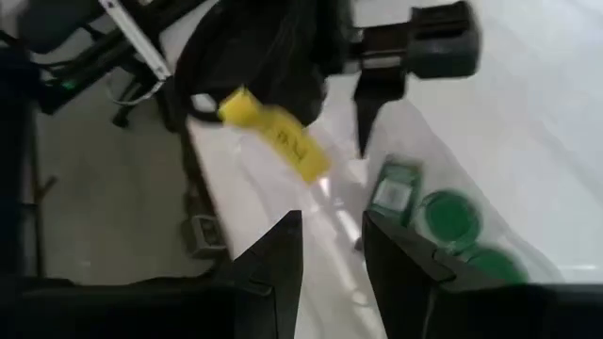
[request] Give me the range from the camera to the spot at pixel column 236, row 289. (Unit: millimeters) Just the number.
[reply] 38
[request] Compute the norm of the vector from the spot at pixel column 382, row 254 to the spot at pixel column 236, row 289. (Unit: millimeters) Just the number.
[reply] 56
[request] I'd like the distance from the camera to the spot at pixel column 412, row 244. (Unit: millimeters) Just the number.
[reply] 77
